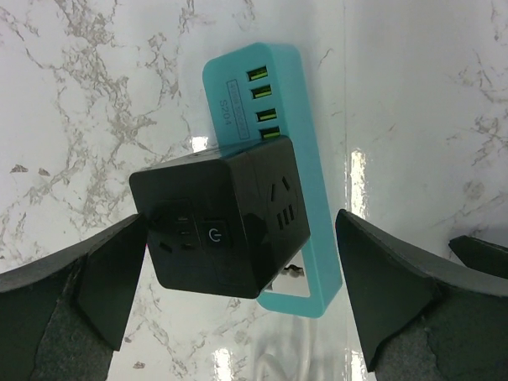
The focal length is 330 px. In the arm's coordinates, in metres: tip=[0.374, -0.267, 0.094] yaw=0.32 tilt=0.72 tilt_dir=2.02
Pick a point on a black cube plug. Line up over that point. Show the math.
Black cube plug: pixel (223, 209)
Going straight down, the gripper lands at: (240, 221)
Gap right in the image ≈ -0.004 m
Gap up in the image ≈ 0.010 m
Image right, in the arm's axes = (cos(yaw), sin(yaw)) = (cos(0.32), sin(0.32)) = (0.949, 0.315)
Image up, in the arm's axes = (-sin(yaw), cos(yaw)) = (-0.315, 0.949)
Move = gap right * image right + gap up * image up = -0.004 * (0.949, 0.315) + 0.010 * (-0.315, 0.949) = (-0.007, 0.008) m
Target = tip + move = (0.374, -0.267) + (-0.007, 0.008) = (0.367, -0.259) m
Distance to move = sqrt((-0.007)^2 + 0.008^2) = 0.011 m
Lined up to begin with (within 0.02 m)? 0.011 < 0.02, so yes
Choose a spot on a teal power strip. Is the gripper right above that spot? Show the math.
Teal power strip: pixel (254, 85)
Going straight down, the gripper lands at: (240, 221)
Gap right in the image ≈ 0.003 m
Gap up in the image ≈ 0.064 m
Image right, in the arm's axes = (cos(yaw), sin(yaw)) = (cos(0.32), sin(0.32)) = (0.949, 0.315)
Image up, in the arm's axes = (-sin(yaw), cos(yaw)) = (-0.315, 0.949)
Move = gap right * image right + gap up * image up = 0.003 * (0.949, 0.315) + 0.064 * (-0.315, 0.949) = (-0.017, 0.062) m
Target = tip + move = (0.374, -0.267) + (-0.017, 0.062) = (0.357, -0.205) m
Distance to move = sqrt((-0.017)^2 + 0.062^2) = 0.064 m
Lined up (within 0.02 m)? 0.064 >= 0.02, so no
